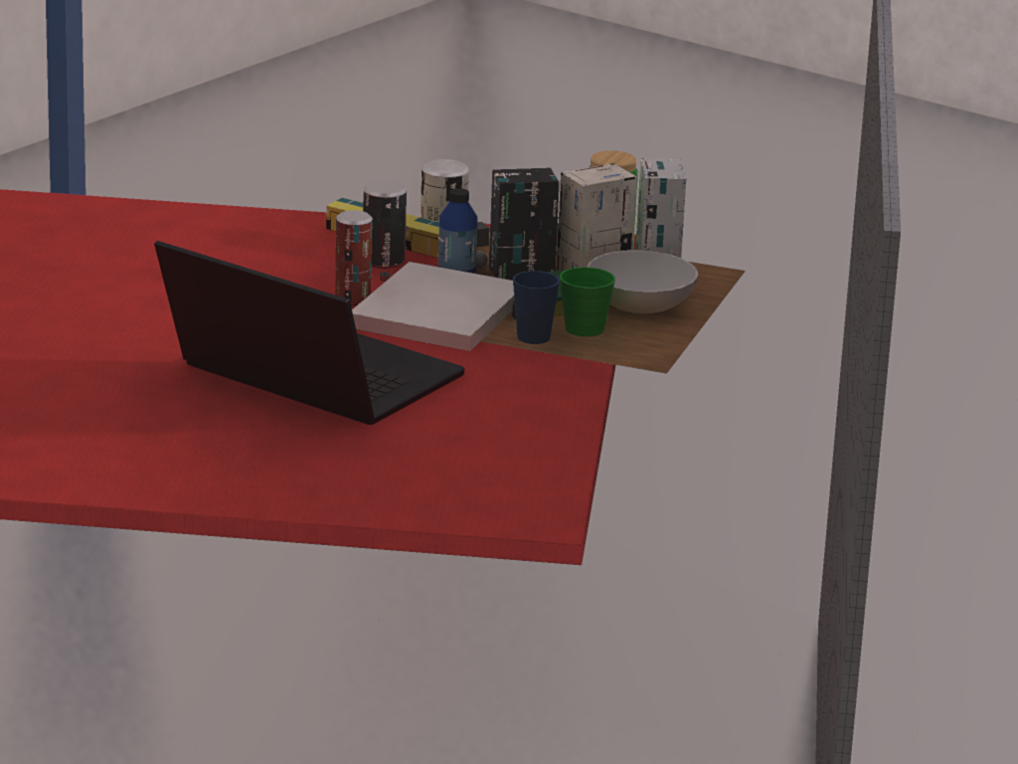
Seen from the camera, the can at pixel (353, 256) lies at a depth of 4.55 m.
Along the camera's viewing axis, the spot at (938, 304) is 6.46 m out.
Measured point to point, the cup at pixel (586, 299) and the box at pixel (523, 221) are 0.24 m apart.
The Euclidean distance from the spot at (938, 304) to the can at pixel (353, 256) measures 2.22 m.
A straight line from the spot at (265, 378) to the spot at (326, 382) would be 0.12 m long.
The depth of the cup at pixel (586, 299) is 4.48 m.
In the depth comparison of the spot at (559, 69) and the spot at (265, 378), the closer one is the spot at (265, 378).
